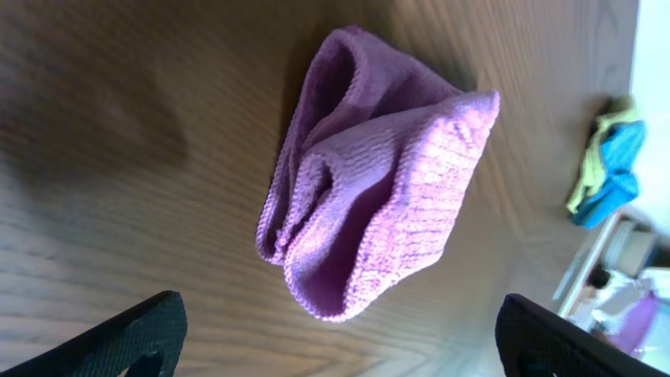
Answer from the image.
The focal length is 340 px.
Operator: depth check: the spot at pixel x=107, y=185 vs the spot at pixel x=181, y=324, which is farther
Robot: spot at pixel x=107, y=185
Operator: Do you think the spot at pixel x=35, y=142 or the spot at pixel x=361, y=350 is closer to the camera?
Robot: spot at pixel x=35, y=142
Operator: Need depth of the spot at pixel x=337, y=313 from the camera. Give it in millimeters. Digits only.
Robot: 147
Operator: Work out how far the spot at pixel x=409, y=176 is from the camera's viewpoint. Give it in millimeters. Digits only.
Robot: 138
Operator: The spot at pixel x=76, y=309 closer than 200 millimeters to the lens?
Robot: Yep.
Operator: I'd like to know the distance between the spot at pixel x=337, y=313 and the spot at pixel x=76, y=309. Give it in millimeters. Digits only.
Robot: 100
